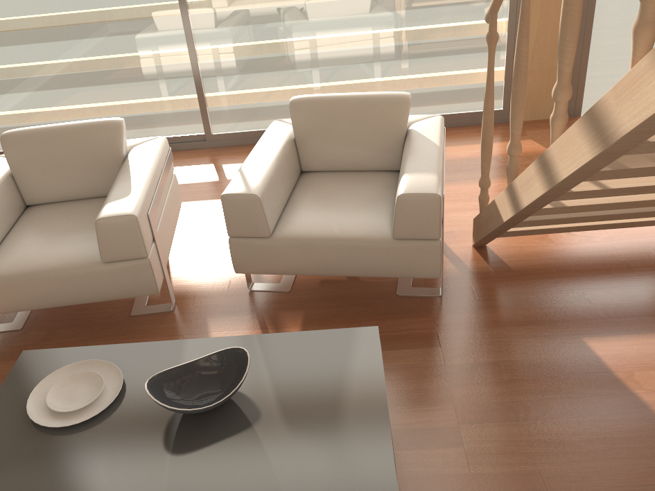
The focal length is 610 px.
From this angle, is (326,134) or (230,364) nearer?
(230,364)

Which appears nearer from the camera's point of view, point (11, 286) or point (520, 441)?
point (520, 441)

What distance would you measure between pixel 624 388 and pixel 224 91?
3.19 metres

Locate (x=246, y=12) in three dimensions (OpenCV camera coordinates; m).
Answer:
(-0.53, -1.53, 4.04)

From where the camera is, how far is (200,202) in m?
3.75

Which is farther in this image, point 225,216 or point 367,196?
point 367,196

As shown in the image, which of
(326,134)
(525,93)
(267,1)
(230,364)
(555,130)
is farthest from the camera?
(267,1)

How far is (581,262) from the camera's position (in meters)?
2.86

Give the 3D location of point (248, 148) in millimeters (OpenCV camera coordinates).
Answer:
(-573, -705, 4451)

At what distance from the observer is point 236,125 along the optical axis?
444 centimetres

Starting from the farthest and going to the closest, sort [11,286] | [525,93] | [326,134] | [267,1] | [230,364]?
1. [267,1]
2. [326,134]
3. [11,286]
4. [525,93]
5. [230,364]

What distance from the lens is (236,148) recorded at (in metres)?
4.46

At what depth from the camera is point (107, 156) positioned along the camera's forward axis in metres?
2.91

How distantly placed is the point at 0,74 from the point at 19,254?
2311 mm

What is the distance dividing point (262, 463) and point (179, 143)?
330 cm

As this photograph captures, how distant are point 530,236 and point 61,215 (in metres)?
2.27

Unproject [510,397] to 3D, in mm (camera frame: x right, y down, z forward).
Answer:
(649, 538, 2185)

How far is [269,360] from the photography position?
2.00 meters

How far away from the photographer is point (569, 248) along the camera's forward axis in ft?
9.73

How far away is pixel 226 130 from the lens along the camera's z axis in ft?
14.6

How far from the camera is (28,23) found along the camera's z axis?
161 inches

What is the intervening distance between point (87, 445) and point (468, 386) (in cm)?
130

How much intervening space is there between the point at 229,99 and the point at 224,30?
0.47m
